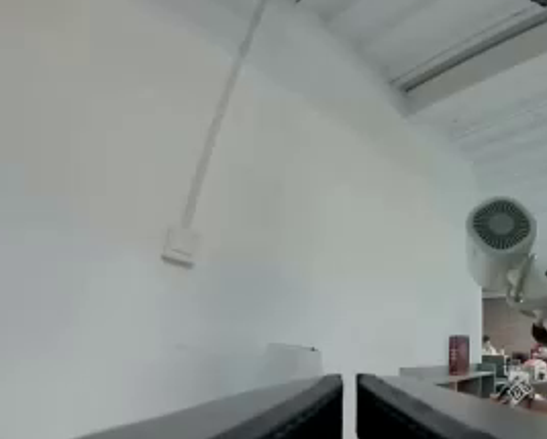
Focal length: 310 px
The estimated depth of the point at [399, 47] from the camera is 140.9 cm.
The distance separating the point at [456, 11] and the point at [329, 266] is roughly 131.3 cm.
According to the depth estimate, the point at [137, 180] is 83.9 cm from the camera.
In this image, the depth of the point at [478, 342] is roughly 162.1 cm.
